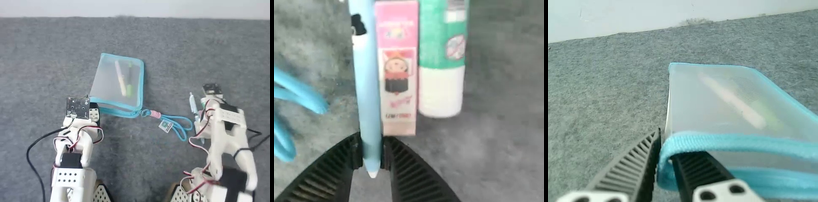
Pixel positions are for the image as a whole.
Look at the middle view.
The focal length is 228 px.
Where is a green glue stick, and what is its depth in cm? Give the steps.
Location: (441, 49)
Edge pixels: (419, 50), (465, 50)
Span in the image = 465 − 419 = 46 px
Physical span ≈ 2.0 cm
Depth = focal length × physical span ÷ span in the image = 228 × 2.0 ÷ 46 = 9.9 cm
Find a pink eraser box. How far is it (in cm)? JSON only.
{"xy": [396, 69], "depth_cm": 10.0}
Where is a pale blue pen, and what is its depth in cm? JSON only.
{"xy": [365, 59], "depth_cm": 9.7}
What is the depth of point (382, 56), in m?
0.10
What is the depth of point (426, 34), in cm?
9.3
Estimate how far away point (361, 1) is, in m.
0.09
